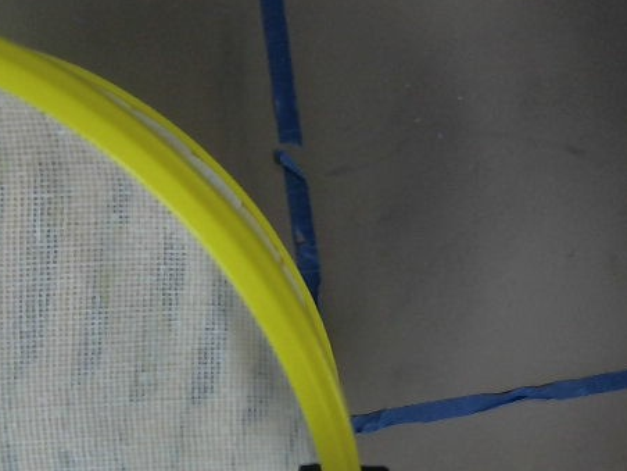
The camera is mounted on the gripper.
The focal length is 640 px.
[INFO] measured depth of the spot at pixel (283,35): 283 mm.
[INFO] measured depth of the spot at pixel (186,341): 147 mm.
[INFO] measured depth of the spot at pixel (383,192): 295 mm.
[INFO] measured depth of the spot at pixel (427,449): 309 mm.
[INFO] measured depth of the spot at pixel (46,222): 143 mm.
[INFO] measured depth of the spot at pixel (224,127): 284 mm.
